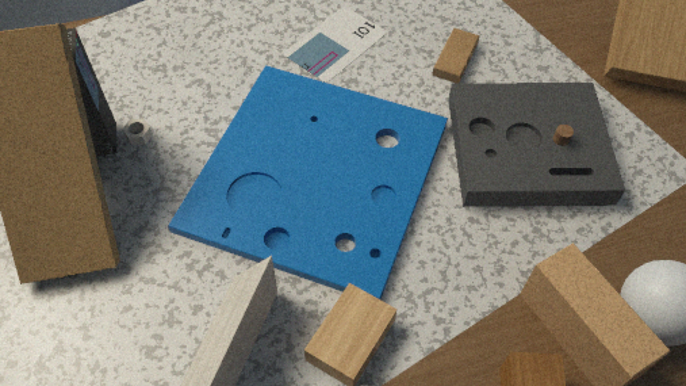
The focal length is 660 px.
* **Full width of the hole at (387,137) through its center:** 2 cm
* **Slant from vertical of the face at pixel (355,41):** 90 deg
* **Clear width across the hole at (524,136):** 3 cm
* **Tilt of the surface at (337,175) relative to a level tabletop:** 0 deg
